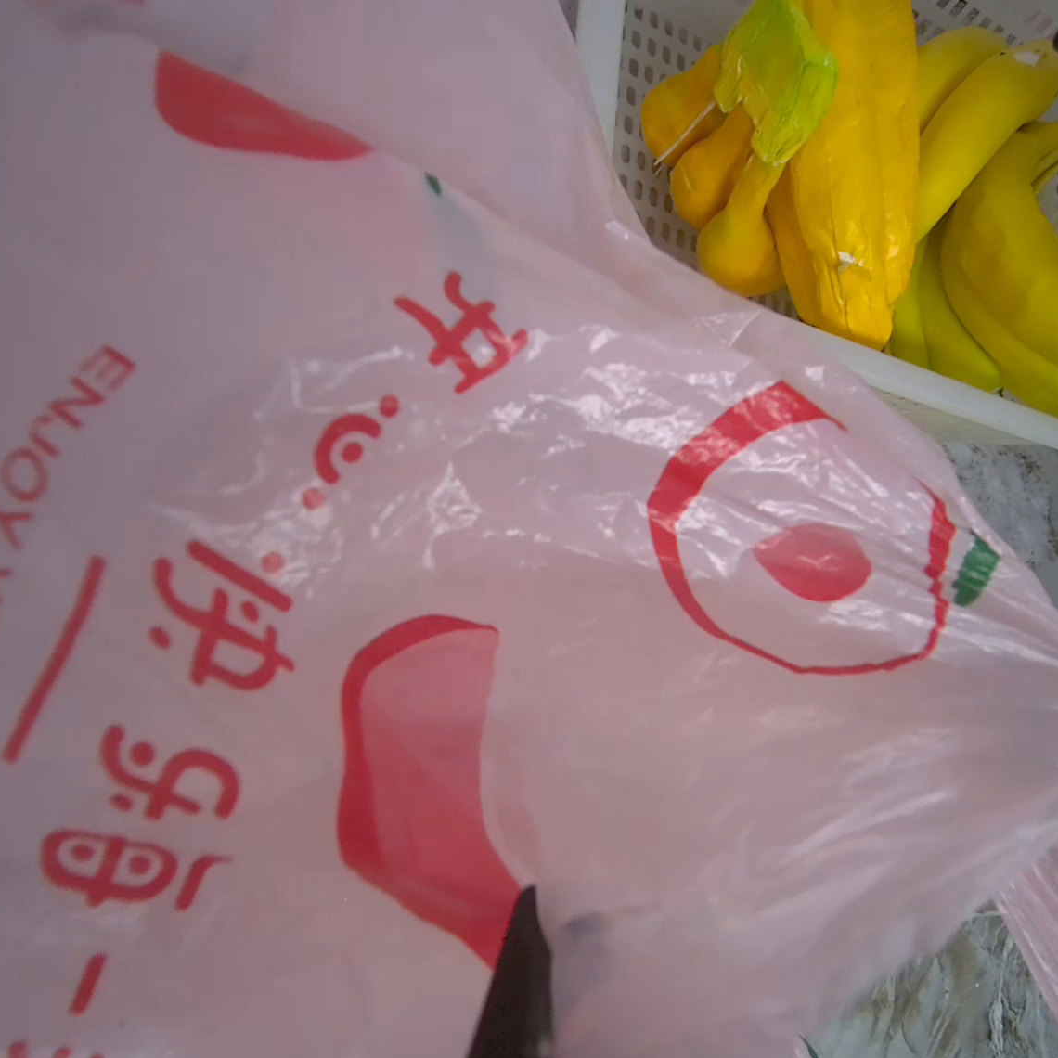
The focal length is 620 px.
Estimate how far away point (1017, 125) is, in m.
0.309
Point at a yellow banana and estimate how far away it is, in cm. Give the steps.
Position in the image: (1012, 83)
Edges: (943, 102), (995, 152)
Size in pixels = sqrt((995 - 943)**2 + (152 - 102)**2) = 72 px
Actual size ~ 3.4 cm
Depth = focal length * actual size / size in pixels = 620 * 3.4 / 72 = 29.3 cm
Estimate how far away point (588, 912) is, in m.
0.114
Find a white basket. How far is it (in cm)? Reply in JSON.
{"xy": [648, 29], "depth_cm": 33.9}
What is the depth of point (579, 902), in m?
0.116
